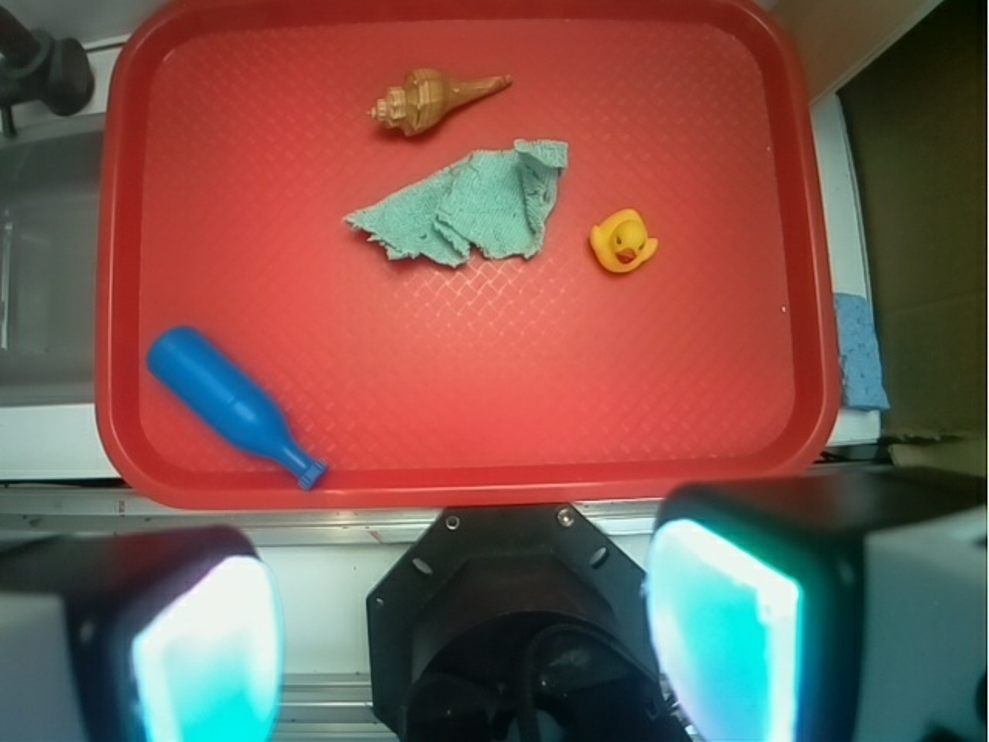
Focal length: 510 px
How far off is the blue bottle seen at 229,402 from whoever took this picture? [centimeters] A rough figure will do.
26
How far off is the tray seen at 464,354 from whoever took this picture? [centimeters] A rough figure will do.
28
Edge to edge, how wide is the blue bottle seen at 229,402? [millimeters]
31
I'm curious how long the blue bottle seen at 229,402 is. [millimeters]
112
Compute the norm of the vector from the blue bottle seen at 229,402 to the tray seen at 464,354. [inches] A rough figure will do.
5
